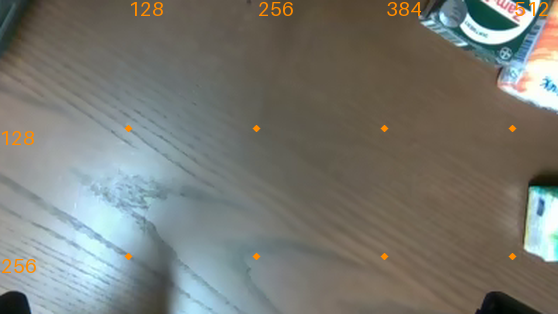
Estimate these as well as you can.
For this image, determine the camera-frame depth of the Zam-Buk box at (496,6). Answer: Looks like 29.9 centimeters.
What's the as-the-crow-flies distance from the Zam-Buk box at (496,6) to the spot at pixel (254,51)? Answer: 15.8 centimeters or so.
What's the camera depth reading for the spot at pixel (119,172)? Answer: Close to 32.3 centimeters.
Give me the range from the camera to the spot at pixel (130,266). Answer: About 34.0 centimeters from the camera.
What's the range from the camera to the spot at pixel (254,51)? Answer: I'd say 31.4 centimeters.
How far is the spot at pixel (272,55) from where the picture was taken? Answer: It's 31.5 centimeters away.
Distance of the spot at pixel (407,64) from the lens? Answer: Depth: 32.6 centimeters.
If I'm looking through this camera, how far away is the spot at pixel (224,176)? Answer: I'd say 33.1 centimeters.
